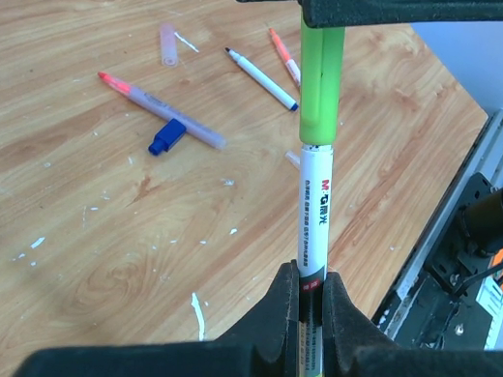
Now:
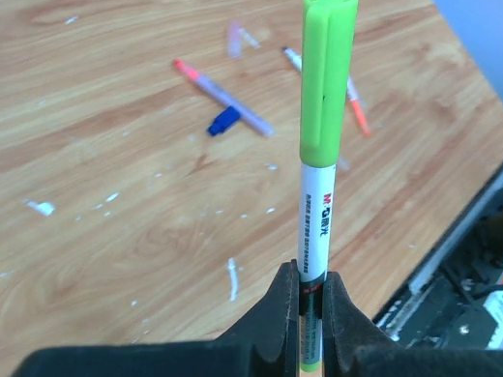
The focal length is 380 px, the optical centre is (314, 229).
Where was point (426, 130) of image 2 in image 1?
[390, 123]
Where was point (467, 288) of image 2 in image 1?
[456, 284]
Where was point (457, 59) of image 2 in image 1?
[411, 46]
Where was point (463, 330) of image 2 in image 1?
[459, 330]
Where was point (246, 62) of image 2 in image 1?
[185, 68]
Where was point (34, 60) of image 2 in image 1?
out of view
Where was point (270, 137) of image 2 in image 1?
[222, 149]
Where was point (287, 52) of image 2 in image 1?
[231, 54]
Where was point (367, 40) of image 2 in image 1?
hidden
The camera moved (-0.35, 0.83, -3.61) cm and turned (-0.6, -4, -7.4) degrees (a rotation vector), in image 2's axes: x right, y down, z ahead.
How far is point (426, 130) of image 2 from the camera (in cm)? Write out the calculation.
Same point in image 1: (390, 123)
Lens distortion: small
Without the rotation = (390, 123) rotated by (0.6, 4, 7.4) degrees = (432, 129)
Parallax in x = 432 − 426 = 6 px, too small to triangulate
Depth ≈ 48.6 cm
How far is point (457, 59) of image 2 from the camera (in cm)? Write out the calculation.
Same point in image 1: (411, 46)
Lens distortion: small
Without the rotation = (411, 46) rotated by (0.6, 4, 7.4) degrees = (464, 53)
Parallax in x = 464 − 457 = 7 px, too small to triangulate
Depth ≈ 58.5 cm
